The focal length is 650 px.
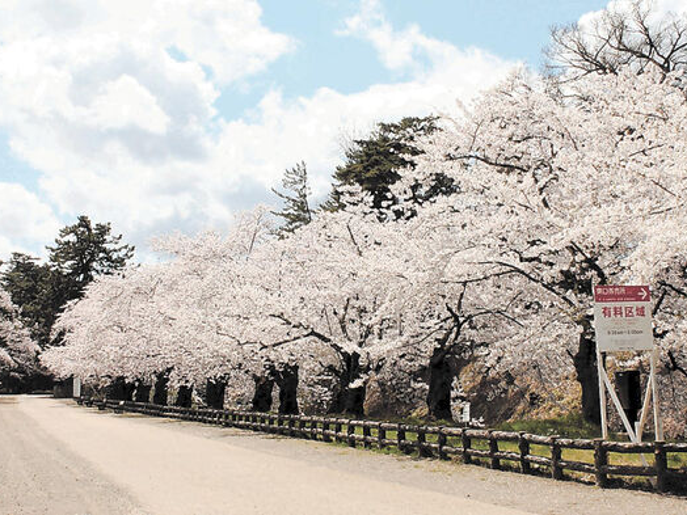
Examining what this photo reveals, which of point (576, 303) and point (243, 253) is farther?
point (243, 253)

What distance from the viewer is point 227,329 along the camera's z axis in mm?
22966

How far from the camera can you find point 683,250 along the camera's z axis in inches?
382

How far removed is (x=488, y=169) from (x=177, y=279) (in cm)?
2278

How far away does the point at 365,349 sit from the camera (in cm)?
1830

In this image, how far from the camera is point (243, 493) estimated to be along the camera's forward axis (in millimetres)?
10103

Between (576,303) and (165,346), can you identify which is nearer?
(576,303)

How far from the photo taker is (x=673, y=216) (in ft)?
33.4

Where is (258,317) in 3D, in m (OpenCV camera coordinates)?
(-2.97, 2.12, 22.95)

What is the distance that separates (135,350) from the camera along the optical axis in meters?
37.4

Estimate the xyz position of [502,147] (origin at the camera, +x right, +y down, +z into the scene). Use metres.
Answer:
(4.19, -2.90, 16.91)

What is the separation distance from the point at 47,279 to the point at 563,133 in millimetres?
71601

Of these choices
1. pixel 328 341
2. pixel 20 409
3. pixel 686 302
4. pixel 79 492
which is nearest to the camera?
pixel 79 492

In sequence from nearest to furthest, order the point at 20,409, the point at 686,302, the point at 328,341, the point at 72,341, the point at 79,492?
the point at 79,492, the point at 686,302, the point at 328,341, the point at 20,409, the point at 72,341

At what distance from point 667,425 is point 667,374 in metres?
1.49

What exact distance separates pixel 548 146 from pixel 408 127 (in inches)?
857

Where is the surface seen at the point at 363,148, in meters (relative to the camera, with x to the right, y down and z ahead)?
(1.27, -6.74, 40.17)

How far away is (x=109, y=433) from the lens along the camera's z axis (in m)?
23.5

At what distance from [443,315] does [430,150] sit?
493cm

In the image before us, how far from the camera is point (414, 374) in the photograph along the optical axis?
91.4 feet

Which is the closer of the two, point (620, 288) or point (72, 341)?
point (620, 288)

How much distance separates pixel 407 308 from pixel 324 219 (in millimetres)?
8808

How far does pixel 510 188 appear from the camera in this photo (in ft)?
43.1
